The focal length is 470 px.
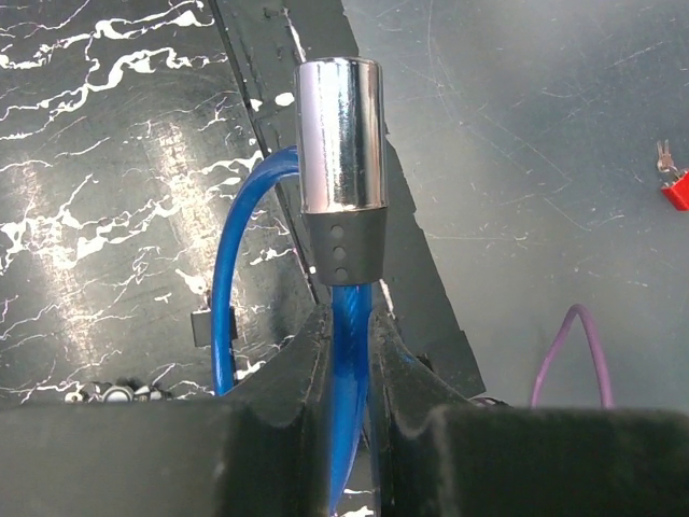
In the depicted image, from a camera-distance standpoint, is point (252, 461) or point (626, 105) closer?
point (252, 461)

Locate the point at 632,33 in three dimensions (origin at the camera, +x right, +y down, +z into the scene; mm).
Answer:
(299, -233, 471)

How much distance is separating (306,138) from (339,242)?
0.029 m

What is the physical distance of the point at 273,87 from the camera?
45.6cm

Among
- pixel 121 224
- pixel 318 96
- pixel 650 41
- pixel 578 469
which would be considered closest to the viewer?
pixel 578 469

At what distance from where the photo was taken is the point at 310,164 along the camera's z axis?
0.403ft

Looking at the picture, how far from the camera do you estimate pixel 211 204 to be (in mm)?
446

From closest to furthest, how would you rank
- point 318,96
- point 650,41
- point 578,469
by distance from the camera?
point 578,469 → point 318,96 → point 650,41

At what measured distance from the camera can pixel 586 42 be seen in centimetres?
46.8

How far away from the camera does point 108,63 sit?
1.468 ft

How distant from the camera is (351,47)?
1.500 feet

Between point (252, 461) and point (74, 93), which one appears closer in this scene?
point (252, 461)

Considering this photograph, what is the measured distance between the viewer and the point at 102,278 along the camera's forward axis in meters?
0.438

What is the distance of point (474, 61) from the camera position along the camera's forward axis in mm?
462

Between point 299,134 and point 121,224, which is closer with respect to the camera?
point 299,134

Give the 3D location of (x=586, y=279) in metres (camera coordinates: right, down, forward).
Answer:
(0.242, 0.021, 0.457)

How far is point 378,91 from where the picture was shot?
0.123 meters

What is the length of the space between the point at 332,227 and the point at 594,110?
17.76 inches

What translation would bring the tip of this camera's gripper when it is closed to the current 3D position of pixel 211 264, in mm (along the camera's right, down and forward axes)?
(-127, -13, 293)

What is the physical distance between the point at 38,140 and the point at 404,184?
348 mm

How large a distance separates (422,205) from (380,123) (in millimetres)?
336

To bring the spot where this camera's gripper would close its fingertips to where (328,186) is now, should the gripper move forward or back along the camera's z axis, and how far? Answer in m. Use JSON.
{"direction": "back", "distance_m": 0.028}

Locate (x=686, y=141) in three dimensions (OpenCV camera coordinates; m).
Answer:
(0.354, -0.121, 0.468)

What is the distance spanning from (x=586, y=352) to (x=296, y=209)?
319 mm

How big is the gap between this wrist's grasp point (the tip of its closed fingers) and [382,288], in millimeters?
300

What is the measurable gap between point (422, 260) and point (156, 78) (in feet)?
1.013

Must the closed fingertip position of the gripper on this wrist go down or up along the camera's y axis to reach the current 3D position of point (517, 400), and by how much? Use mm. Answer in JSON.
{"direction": "down", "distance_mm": 119}
